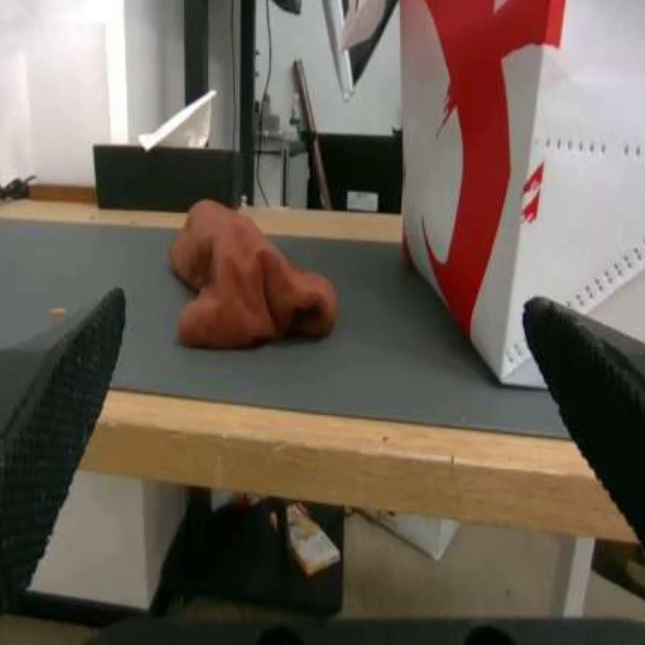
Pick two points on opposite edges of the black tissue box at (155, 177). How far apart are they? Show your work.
True span ≈ 23.8 cm
Endpoints: (95, 175), (239, 182)
Apparent span = √((239 − 95)² + (182 − 175)²) = 144 px
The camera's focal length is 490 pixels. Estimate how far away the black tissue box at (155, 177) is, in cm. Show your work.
Depth = focal length × true span ÷ apparent span = 490 × 23.8 ÷ 144 = 81.0 cm
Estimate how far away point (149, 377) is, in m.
0.270
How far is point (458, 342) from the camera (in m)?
0.325
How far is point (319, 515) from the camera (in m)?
1.330
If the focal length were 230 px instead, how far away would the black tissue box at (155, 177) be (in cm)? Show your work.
Depth = focal length × true span ÷ apparent span = 230 × 23.8 ÷ 144 = 38.0 cm
